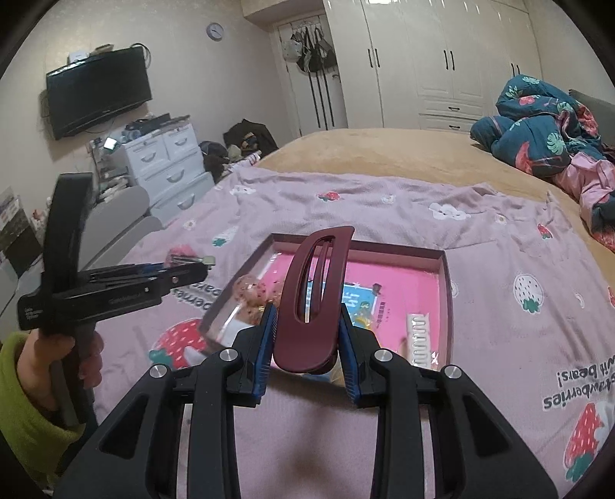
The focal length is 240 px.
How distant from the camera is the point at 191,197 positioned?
1425mm

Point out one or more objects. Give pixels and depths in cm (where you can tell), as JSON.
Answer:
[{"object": "dark red hair clip", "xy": [311, 303]}, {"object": "white comb clip", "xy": [419, 338], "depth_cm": 21.8}]

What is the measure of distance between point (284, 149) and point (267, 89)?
2.086 metres

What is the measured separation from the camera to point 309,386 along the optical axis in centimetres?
22.9

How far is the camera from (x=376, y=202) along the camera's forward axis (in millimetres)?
508

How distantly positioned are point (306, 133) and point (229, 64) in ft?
5.195

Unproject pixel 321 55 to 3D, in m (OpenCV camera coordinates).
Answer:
(0.207, -2.549, 2.258)

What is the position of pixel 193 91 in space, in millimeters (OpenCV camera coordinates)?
(-996, -1431, 1555)

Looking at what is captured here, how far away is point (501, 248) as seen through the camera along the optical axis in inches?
12.61

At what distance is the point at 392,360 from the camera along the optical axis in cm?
7.3

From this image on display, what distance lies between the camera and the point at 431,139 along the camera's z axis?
3.523ft

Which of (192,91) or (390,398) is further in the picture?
(192,91)

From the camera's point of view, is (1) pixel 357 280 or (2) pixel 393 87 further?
(2) pixel 393 87

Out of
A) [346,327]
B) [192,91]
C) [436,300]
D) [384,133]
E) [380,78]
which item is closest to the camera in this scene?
[346,327]

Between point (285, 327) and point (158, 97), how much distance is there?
6.706ft

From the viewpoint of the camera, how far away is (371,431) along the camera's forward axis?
0.177m

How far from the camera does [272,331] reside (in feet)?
0.342

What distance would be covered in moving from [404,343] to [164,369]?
26.2 centimetres
